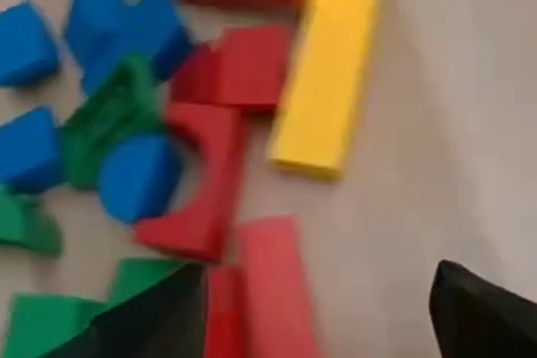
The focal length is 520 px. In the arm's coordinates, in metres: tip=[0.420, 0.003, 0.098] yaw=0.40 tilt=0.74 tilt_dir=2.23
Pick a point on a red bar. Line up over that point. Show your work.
Red bar: at (284, 320)
Where the gripper would land: (363, 327)
Offset right in the picture ~ -0.028 m
Offset up in the picture ~ 0.002 m
Picture right, in the arm's axes = (cos(yaw), sin(yaw)) = (cos(0.40), sin(0.40)) = (0.921, 0.389)
Picture up, in the arm's axes = (-sin(yaw), cos(yaw)) = (-0.389, 0.921)
Move = offset right * picture right + offset up * picture up = -0.028 * (0.921, 0.389) + 0.002 * (-0.389, 0.921) = (-0.027, -0.009) m
New position = tip + move = (0.420, 0.003) + (-0.027, -0.009) = (0.393, -0.006) m
Distance to move = sqrt((-0.027)**2 + (-0.009)**2) = 0.028 m
Lined up before the move (within 0.02 m)? 0.028 >= 0.02, so no
